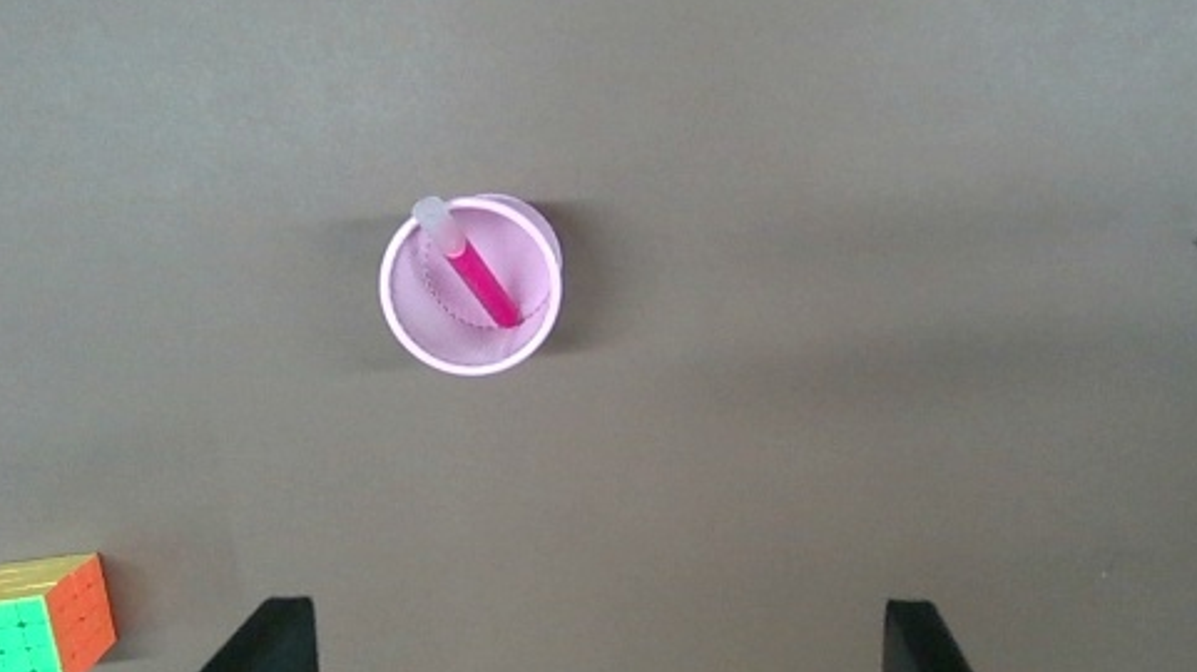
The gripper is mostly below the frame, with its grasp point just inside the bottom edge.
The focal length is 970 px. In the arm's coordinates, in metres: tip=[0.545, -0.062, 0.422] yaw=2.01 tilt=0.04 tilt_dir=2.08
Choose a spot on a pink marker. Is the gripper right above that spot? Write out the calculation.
Pink marker: pixel (431, 210)
Going straight down, the gripper lands at: (615, 337)
Gap right in the picture ~ -0.086 m
Gap up in the picture ~ 0.079 m
Picture right, in the arm's axes = (cos(yaw), sin(yaw)) = (cos(2.01), sin(2.01)) = (-0.425, 0.905)
Picture up, in the arm's axes = (-sin(yaw), cos(yaw)) = (-0.905, -0.425)
Move = gap right * picture right + gap up * picture up = -0.086 * (-0.425, 0.905) + 0.079 * (-0.905, -0.425) = (-0.035, -0.111) m
Goal = tip + move = (0.545, -0.062) + (-0.035, -0.111) = (0.510, -0.173) m
Distance to move = sqrt((-0.035)**2 + (-0.111)**2) = 0.116 m
Lined up (within 0.02 m)? 0.116 >= 0.02, so no
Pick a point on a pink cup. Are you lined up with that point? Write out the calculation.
Pink cup: pixel (436, 319)
Going straight down, the gripper lands at: (615, 337)
Gap right in the picture ~ -0.101 m
Gap up in the picture ~ 0.018 m
Picture right, in the arm's axes = (cos(yaw), sin(yaw)) = (cos(2.01), sin(2.01)) = (-0.425, 0.905)
Picture up, in the arm's axes = (-sin(yaw), cos(yaw)) = (-0.905, -0.425)
Move = gap right * picture right + gap up * picture up = -0.101 * (-0.425, 0.905) + 0.018 * (-0.905, -0.425) = (0.027, -0.099) m
Goal = tip + move = (0.545, -0.062) + (0.027, -0.099) = (0.572, -0.161) m
Distance to move = sqrt(0.027**2 + (-0.099)**2) = 0.103 m
Lined up (within 0.02 m)? 0.103 >= 0.02, so no
